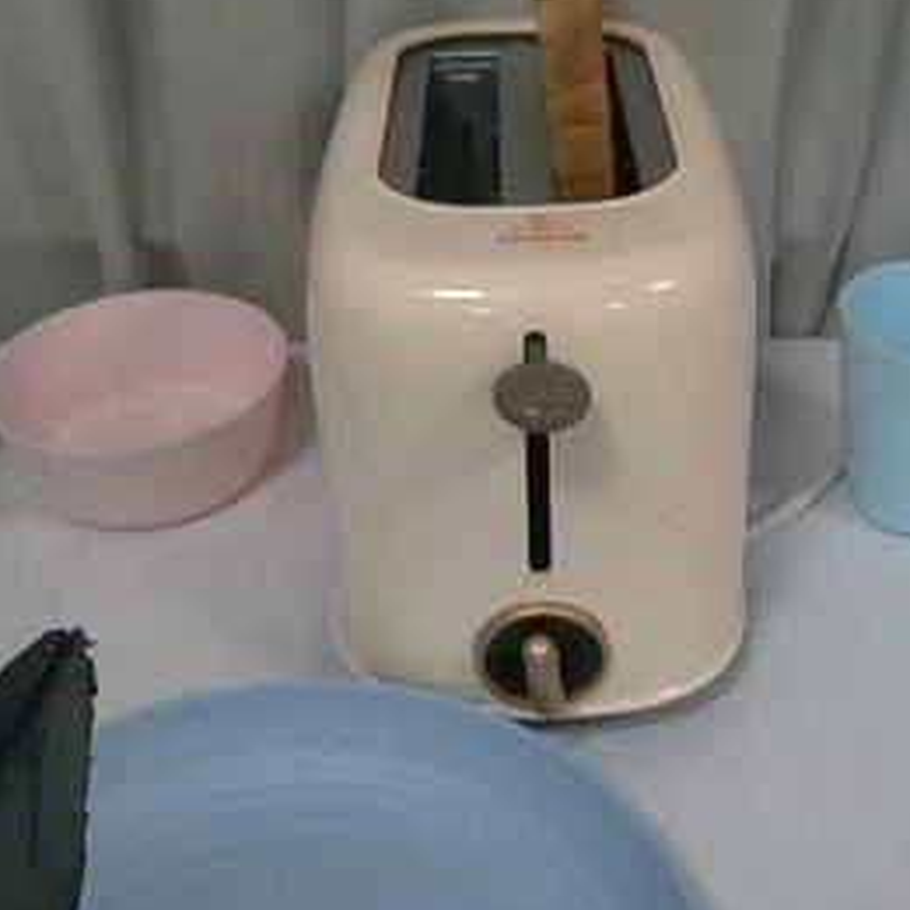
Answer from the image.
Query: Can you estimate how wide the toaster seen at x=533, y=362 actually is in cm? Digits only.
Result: 12.3
